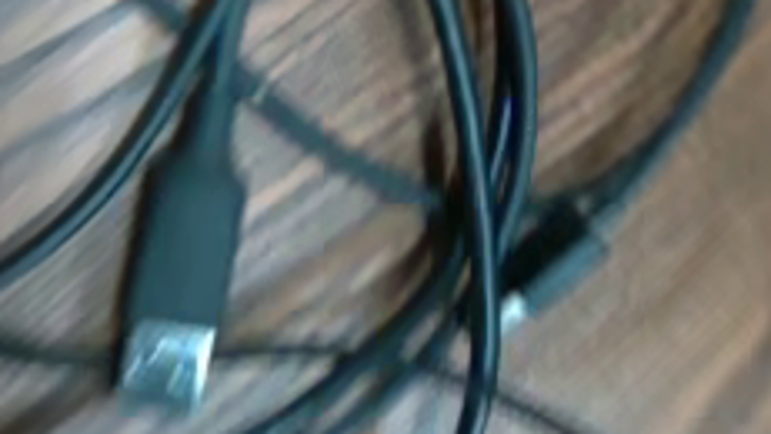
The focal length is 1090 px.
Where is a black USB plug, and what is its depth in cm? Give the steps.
Pixel: (178, 292)
Edges: (154, 402), (212, 124)
Apparent size = √((212 - 154)² + (402 - 124)²) = 284 px
Physical size ≈ 4.3 cm
Depth = focal length × physical size / apparent size = 1090 × 4.3 / 284 = 16.5 cm
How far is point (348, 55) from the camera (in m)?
0.179
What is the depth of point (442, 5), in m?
0.175
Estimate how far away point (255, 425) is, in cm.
18.7
